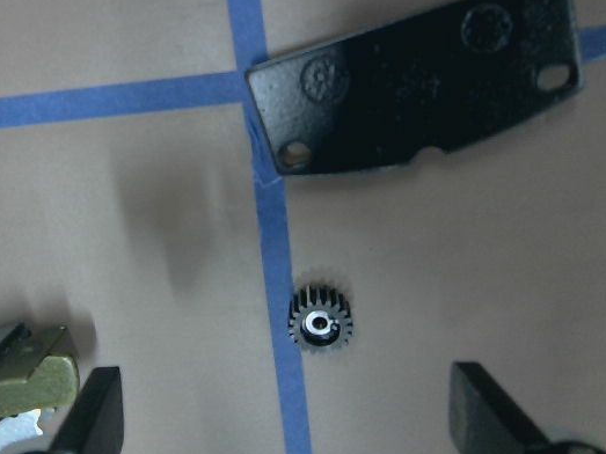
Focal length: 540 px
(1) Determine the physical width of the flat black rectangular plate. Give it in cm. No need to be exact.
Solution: 4 cm
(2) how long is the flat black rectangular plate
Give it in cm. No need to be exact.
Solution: 9 cm
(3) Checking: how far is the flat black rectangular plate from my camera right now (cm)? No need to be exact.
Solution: 15 cm
